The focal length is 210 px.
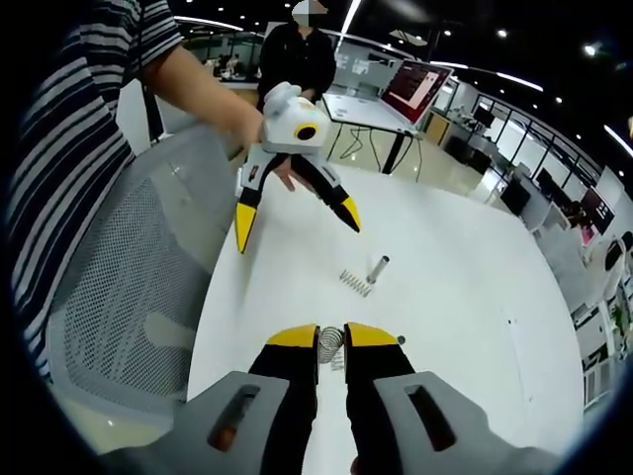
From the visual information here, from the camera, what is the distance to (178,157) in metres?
0.243

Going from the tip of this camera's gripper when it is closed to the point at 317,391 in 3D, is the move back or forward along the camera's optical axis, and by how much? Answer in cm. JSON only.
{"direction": "forward", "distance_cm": 6.8}

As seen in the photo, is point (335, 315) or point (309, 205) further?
point (309, 205)

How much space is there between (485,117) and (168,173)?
5.234 metres

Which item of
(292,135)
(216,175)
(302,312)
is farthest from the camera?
(216,175)

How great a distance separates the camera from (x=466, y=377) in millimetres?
218

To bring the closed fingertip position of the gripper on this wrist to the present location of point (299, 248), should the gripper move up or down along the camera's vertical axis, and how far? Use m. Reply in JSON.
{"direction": "up", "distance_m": 0.039}

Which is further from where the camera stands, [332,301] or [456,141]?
[456,141]

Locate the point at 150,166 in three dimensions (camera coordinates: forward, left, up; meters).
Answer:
(0.195, 0.231, 0.090)

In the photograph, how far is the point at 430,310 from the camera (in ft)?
0.996

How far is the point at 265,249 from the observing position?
32.4 centimetres

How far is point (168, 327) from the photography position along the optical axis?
193 millimetres

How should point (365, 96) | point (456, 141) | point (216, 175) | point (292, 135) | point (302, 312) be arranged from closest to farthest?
1. point (292, 135)
2. point (302, 312)
3. point (216, 175)
4. point (456, 141)
5. point (365, 96)

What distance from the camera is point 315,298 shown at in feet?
0.932

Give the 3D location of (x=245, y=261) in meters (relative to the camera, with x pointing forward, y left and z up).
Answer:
(0.299, 0.120, -0.041)

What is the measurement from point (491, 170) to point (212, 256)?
5.912 m

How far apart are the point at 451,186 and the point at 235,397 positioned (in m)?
3.357

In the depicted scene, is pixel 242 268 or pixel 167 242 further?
pixel 242 268

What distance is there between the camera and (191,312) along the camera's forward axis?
0.240m

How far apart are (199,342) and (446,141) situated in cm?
528.4

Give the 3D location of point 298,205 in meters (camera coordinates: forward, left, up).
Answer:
(0.417, 0.054, 0.059)

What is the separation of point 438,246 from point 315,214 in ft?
0.936

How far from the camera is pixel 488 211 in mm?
663

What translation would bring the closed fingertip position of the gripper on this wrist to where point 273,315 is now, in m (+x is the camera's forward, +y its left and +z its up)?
(0.127, 0.071, -0.043)

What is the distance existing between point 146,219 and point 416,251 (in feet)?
1.521

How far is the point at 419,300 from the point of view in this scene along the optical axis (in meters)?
0.315

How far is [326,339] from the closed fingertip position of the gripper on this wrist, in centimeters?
0.8
